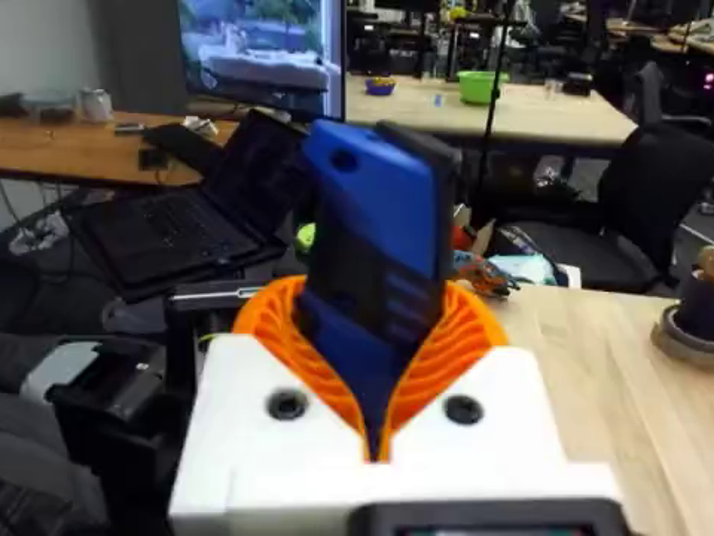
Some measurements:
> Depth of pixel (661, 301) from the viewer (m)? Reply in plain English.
About 0.86 m.
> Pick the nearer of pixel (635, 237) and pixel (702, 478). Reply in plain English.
Pixel (702, 478), I think.
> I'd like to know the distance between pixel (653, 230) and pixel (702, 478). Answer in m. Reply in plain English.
Around 1.40 m, point to point.
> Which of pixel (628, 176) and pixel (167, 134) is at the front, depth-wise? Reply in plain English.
Pixel (167, 134) sits closer.
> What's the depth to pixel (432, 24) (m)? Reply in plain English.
Approximately 4.39 m.
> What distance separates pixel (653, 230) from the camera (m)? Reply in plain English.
The depth is 1.78 m.
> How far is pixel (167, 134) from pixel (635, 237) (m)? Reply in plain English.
Around 1.56 m.
